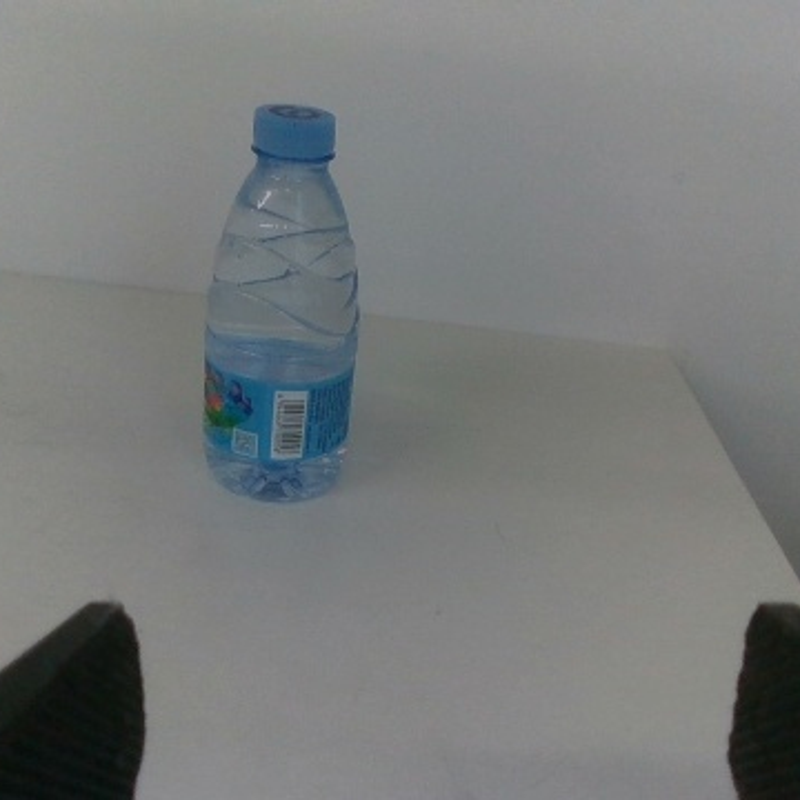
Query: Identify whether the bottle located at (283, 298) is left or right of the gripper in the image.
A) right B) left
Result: B)
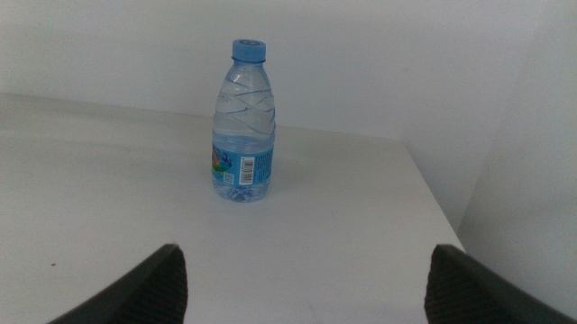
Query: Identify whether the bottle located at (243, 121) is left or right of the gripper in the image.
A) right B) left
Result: B)
